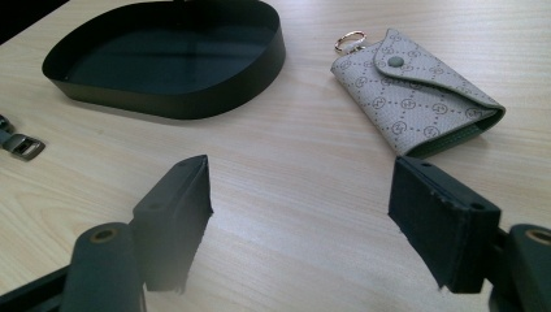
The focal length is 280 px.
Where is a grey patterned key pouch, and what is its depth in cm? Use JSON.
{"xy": [429, 111], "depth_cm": 17.2}
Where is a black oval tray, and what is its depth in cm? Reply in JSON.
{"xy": [174, 60], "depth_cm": 31.4}
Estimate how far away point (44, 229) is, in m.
0.208
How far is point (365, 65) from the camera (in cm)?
20.8
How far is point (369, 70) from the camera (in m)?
0.203
